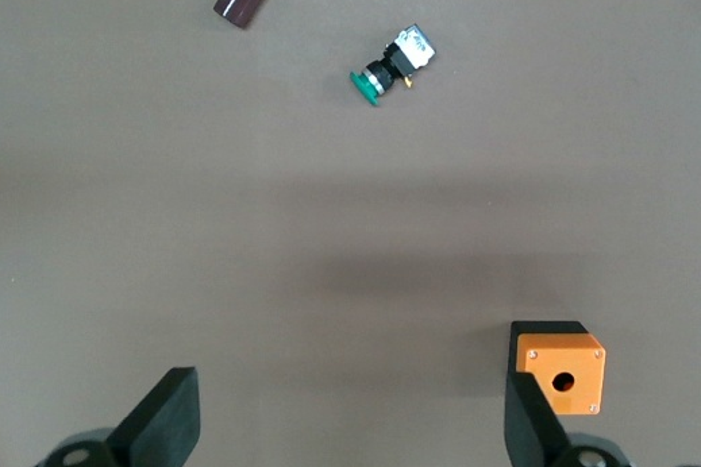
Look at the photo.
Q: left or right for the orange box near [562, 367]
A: right
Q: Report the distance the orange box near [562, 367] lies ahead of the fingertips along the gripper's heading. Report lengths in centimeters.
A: 32.3 cm
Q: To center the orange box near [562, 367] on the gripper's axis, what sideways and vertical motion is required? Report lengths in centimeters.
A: 18.0 cm to the right, then 14.9 cm down
